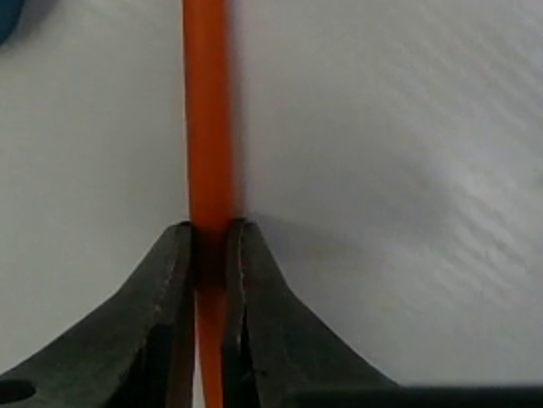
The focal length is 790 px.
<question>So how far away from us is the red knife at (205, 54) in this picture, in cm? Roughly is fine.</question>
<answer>13 cm</answer>
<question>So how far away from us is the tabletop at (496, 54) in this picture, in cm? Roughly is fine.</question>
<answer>13 cm</answer>
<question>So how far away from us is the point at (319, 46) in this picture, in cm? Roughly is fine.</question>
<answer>13 cm</answer>
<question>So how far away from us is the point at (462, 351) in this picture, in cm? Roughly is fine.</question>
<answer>16 cm</answer>
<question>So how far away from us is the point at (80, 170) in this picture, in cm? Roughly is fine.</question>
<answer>15 cm</answer>
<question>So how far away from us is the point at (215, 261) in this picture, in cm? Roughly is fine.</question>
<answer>12 cm</answer>
